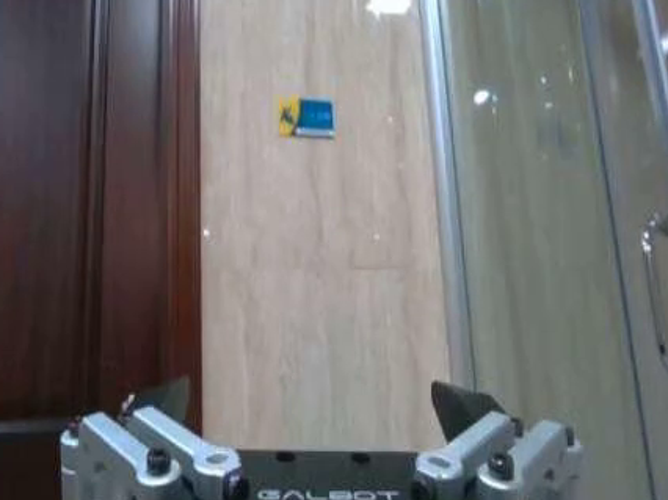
the spot at pixel (234, 57) depth estimate:
1007 millimetres
distance between the spot at pixel (143, 140) and the spot at pixel (565, 206):
781 millimetres
the spot at pixel (331, 248) camera range:
1007 millimetres
measured depth of the spot at pixel (143, 140):
1007 millimetres
the spot at pixel (436, 38) observed depth:
1146 millimetres
viewer distance to the spot at pixel (565, 206):
834 millimetres
